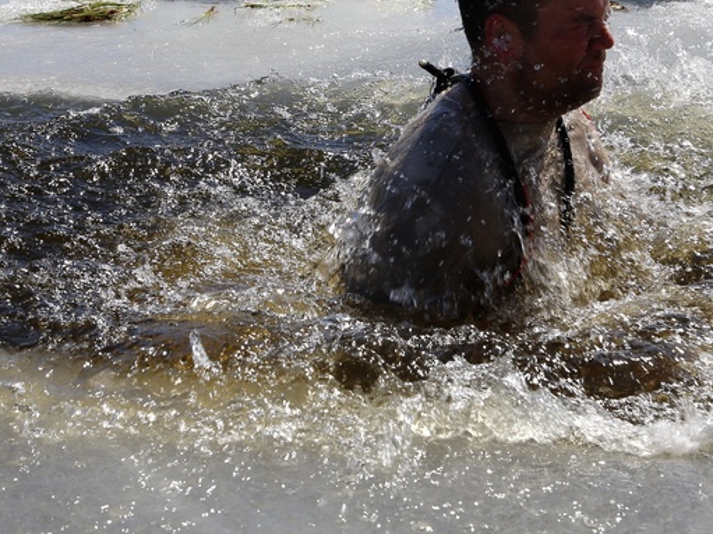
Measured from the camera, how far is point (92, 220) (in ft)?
11.2

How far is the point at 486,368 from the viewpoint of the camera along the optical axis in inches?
88.6

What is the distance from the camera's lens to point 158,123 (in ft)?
13.5

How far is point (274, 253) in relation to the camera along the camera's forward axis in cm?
322

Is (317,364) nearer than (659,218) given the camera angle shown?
Yes

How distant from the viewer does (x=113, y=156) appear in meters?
3.83

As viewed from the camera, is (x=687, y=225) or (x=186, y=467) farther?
(x=687, y=225)

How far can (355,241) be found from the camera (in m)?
2.66

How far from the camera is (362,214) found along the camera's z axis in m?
2.65

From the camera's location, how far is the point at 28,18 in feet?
19.2

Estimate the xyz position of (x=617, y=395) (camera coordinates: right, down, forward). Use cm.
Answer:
(52, 26, 217)

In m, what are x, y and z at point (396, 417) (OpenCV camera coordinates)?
(0.08, 0.28, 2.10)

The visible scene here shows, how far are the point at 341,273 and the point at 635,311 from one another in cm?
72

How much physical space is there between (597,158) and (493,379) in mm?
996

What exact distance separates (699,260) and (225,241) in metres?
1.36

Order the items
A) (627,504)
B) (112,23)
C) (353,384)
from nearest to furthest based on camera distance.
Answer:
(627,504) → (353,384) → (112,23)

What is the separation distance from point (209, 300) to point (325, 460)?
994 mm

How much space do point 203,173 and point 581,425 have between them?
203 cm

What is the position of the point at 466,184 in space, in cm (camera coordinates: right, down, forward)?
(24, -18, 244)

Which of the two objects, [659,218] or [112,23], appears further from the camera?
[112,23]

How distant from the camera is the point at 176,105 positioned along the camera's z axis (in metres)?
4.29

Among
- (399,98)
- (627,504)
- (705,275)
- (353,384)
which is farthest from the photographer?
(399,98)

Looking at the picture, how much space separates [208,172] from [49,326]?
45.9 inches
